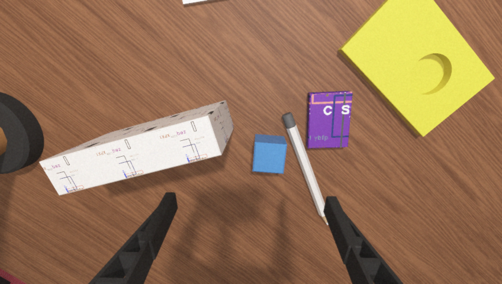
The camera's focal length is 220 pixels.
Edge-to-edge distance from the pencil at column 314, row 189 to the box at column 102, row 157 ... 5.2 centimeters
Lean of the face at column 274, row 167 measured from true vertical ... 90 deg
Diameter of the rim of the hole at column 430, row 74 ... 3.7 centimeters
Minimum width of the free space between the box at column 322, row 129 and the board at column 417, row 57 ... 1.8 centimeters
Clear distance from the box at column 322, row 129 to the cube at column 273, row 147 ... 2.4 centimeters
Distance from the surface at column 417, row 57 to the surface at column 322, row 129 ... 10.5 centimeters
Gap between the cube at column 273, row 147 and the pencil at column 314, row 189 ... 0.5 centimeters
